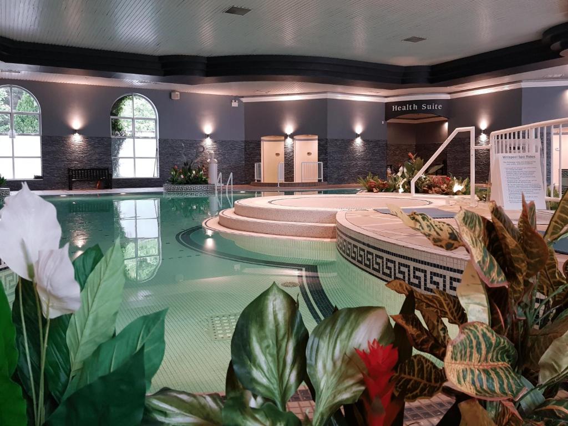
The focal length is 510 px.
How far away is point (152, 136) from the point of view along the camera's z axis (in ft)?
61.7

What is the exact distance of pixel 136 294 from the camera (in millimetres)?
3561

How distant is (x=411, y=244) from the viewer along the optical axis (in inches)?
145

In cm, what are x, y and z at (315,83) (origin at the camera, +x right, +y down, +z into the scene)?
(100, -414, 1620)

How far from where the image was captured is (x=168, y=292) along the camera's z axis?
3658 millimetres

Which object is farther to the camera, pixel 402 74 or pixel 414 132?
pixel 414 132

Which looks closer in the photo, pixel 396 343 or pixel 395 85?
pixel 396 343

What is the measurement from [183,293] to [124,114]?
1599 cm

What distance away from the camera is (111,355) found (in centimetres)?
44

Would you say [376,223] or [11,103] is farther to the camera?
[11,103]

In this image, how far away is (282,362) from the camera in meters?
0.52

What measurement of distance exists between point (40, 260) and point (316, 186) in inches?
728

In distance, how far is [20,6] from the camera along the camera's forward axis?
967 cm

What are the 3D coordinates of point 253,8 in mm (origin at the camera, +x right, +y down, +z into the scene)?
(-607, -4117, 10195)

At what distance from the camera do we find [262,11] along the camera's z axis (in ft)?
34.2

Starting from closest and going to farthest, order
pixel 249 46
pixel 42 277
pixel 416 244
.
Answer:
pixel 42 277, pixel 416 244, pixel 249 46

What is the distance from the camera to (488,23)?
37.2ft

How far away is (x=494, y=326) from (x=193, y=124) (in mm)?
19305

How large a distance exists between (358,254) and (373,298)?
991 mm

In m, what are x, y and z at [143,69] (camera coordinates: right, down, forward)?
(-3.80, -3.87, 13.70)

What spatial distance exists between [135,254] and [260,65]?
9967 millimetres

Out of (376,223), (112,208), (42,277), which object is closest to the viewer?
(42,277)

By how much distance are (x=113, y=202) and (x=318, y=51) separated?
6718mm
